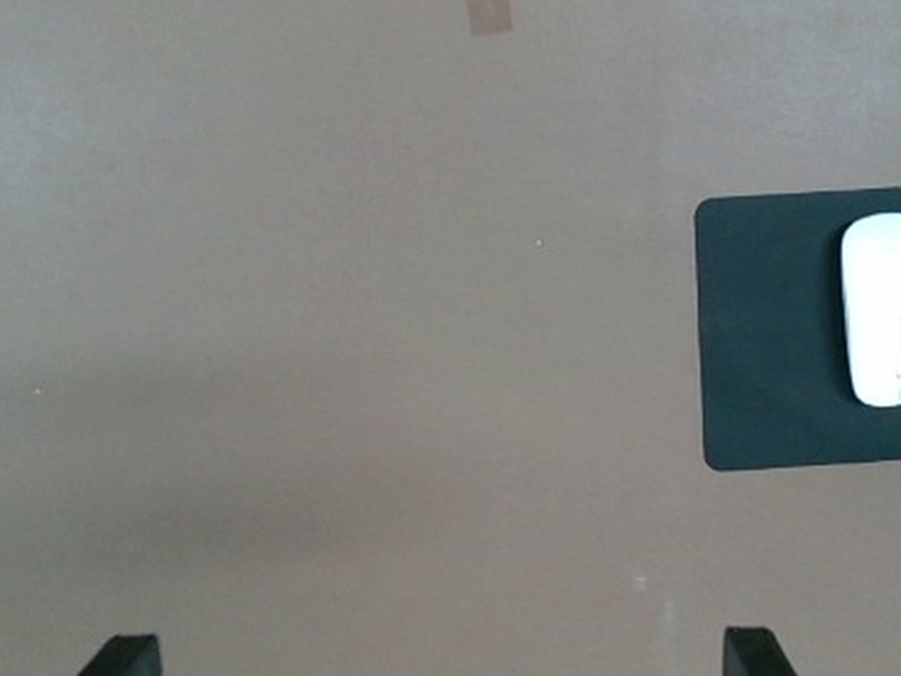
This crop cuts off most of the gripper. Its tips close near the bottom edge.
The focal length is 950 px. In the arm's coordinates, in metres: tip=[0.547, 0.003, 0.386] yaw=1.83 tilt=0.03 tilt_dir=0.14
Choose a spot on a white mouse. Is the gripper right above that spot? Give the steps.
White mouse: at (894, 265)
Going straight down, the gripper lands at: (492, 318)
Gap right in the image ≈ 0.229 m
Gap up in the image ≈ 0.027 m
Image right, in the arm's axes = (cos(yaw), sin(yaw)) = (cos(1.83), sin(1.83)) = (-0.256, 0.967)
Image up, in the arm's axes = (-sin(yaw), cos(yaw)) = (-0.967, -0.256)
Move = gap right × image right + gap up × image up = 0.229 × (-0.256, 0.967) + 0.027 × (-0.967, -0.256) = (-0.085, 0.215) m
Target = tip + move = (0.547, 0.003) + (-0.085, 0.215) = (0.462, 0.218) m
Length of the move = √((-0.085)² + 0.215²) = 0.231 m
Lined up (within 0.02 m)? 0.231 ≥ 0.02, so no
